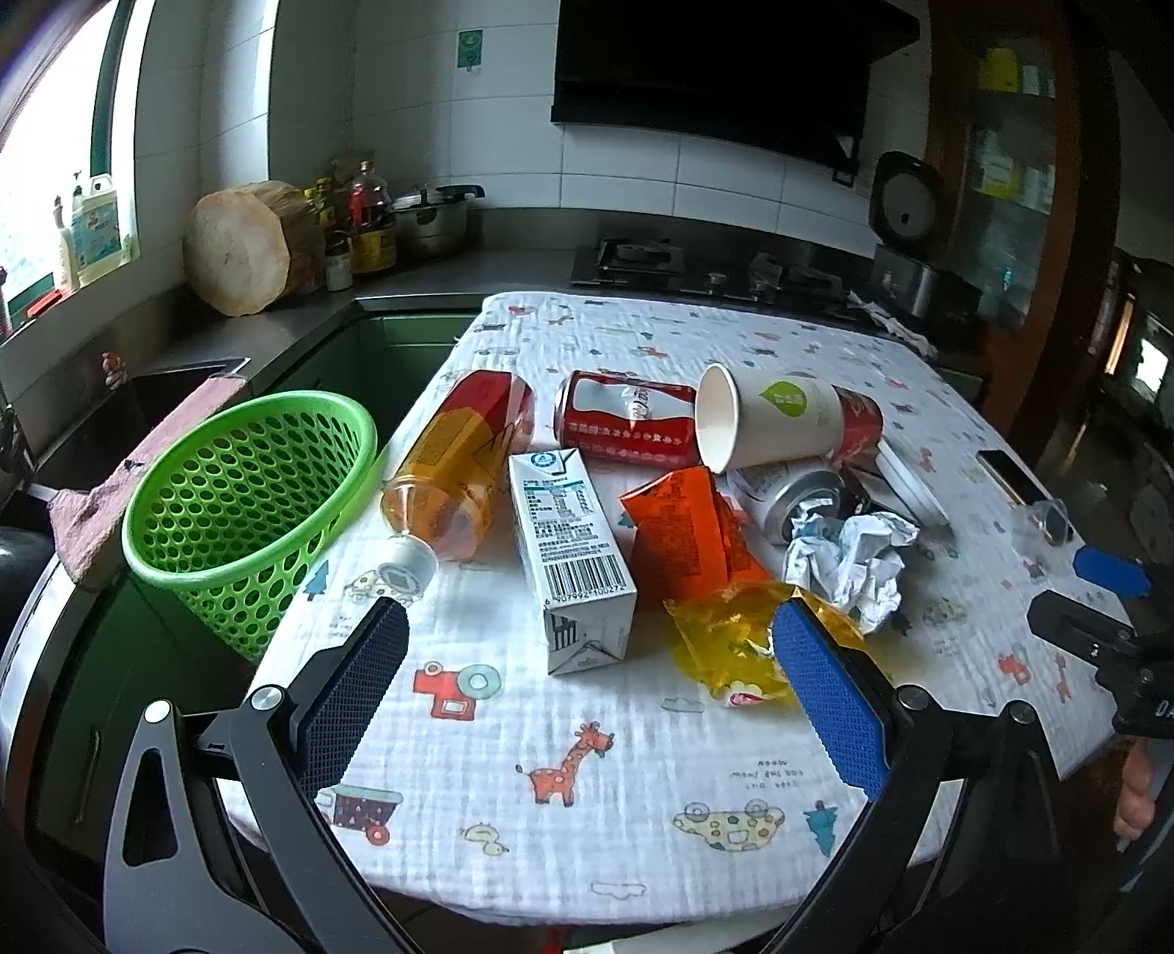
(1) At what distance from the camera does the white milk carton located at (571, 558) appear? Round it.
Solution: 0.20 meters
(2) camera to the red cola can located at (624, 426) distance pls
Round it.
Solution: 0.32 meters
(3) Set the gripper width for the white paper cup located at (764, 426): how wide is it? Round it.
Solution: 0.06 meters
